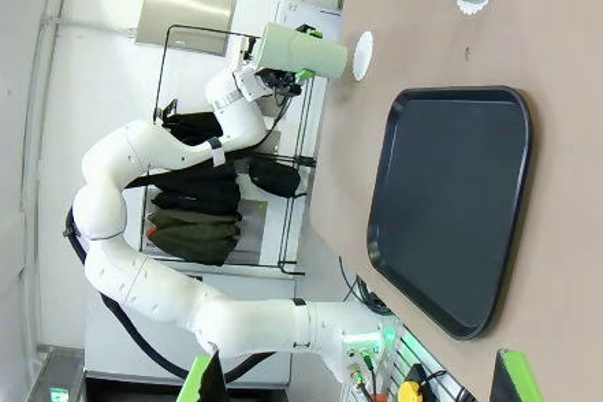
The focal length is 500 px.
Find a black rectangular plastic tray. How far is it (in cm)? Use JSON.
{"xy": [456, 153], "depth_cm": 56.5}
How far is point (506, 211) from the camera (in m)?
0.465
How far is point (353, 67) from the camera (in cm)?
94.8
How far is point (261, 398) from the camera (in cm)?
516.6
